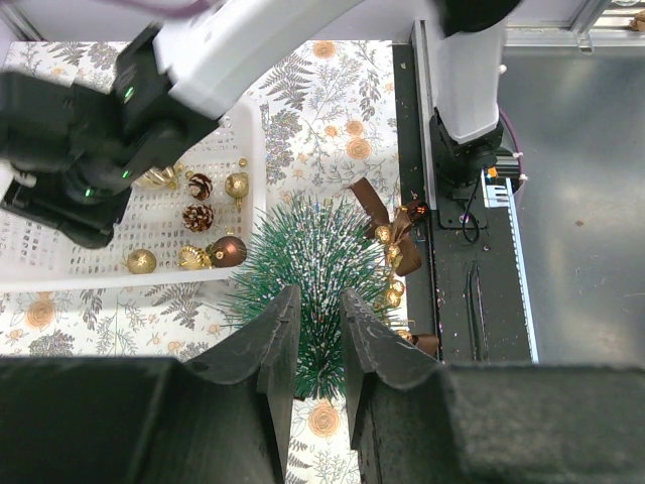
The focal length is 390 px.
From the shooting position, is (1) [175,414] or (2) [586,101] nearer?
(1) [175,414]

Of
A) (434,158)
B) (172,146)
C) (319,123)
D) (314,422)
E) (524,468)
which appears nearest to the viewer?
(524,468)

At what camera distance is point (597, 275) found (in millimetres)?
560

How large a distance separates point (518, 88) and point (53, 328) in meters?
0.822

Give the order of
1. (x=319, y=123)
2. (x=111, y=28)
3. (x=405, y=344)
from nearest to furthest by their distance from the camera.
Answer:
(x=405, y=344) < (x=319, y=123) < (x=111, y=28)

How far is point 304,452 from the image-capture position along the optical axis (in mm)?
491

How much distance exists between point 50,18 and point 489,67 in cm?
79.0

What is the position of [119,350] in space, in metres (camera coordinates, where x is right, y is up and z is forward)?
(-0.281, -0.144, 0.536)

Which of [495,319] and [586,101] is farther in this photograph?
[586,101]

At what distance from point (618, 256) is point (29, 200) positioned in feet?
2.430

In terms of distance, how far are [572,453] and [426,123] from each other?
2.192 feet

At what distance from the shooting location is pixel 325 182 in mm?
618

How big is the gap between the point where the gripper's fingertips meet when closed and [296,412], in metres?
0.409

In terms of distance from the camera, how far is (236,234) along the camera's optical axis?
23.20 inches

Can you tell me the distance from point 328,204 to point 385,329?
50.8cm

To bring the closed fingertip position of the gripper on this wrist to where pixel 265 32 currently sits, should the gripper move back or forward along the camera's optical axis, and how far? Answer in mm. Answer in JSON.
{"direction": "forward", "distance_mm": 113}

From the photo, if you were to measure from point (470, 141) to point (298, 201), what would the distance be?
0.259 metres

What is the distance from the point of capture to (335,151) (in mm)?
636

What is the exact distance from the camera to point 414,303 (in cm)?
55.8

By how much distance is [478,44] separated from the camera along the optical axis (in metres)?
0.331

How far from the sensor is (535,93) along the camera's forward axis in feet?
2.186

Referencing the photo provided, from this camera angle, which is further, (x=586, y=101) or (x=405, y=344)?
(x=586, y=101)

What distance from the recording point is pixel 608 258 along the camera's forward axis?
0.567m

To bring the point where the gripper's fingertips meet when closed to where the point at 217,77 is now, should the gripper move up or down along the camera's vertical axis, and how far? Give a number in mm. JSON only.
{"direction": "up", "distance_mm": 141}

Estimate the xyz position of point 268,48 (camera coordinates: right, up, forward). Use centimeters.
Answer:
(-3.9, 13.9, 27.6)

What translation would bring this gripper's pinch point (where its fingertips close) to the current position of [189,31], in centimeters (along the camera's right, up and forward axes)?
(-9.0, 16.6, 11.8)

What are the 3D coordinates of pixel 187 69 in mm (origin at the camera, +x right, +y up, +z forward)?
(-94, 122, 270)
